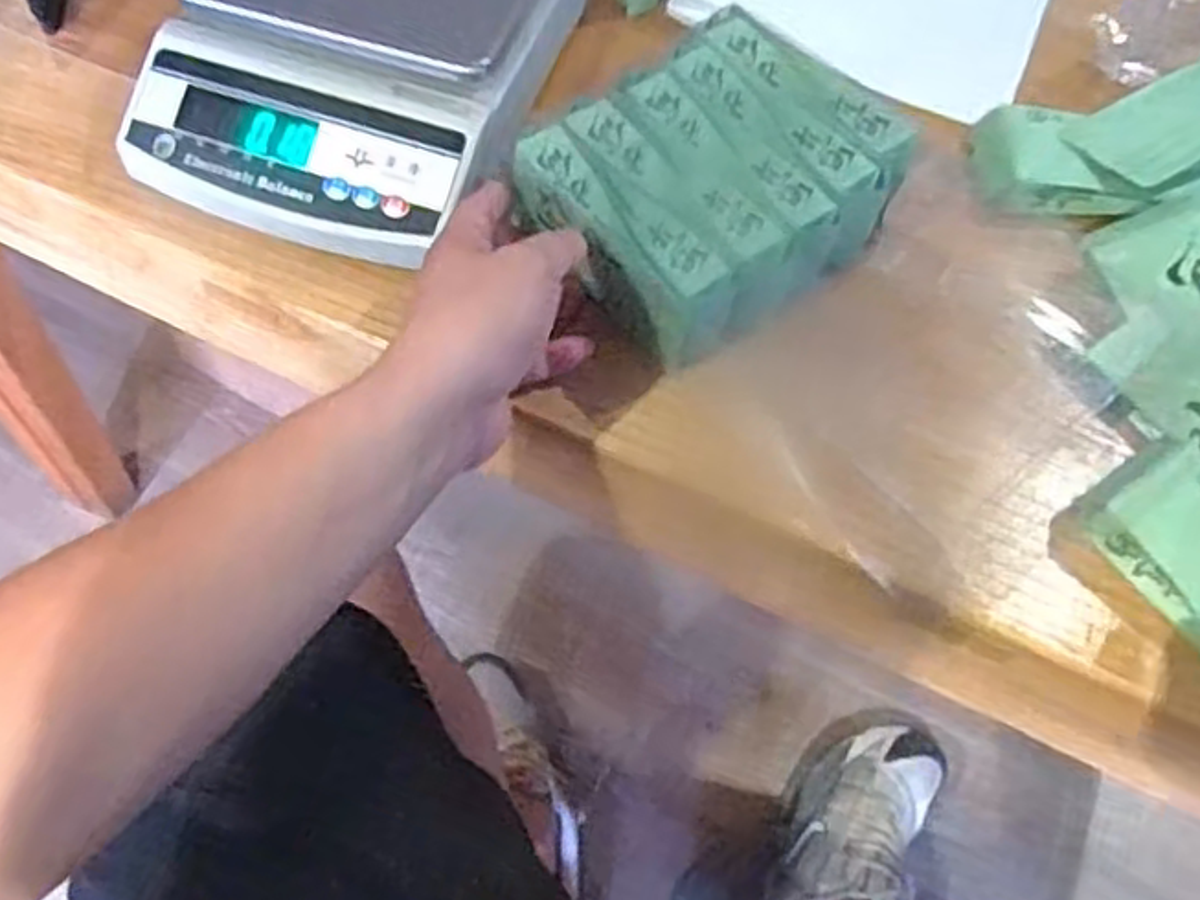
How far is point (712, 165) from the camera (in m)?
0.526
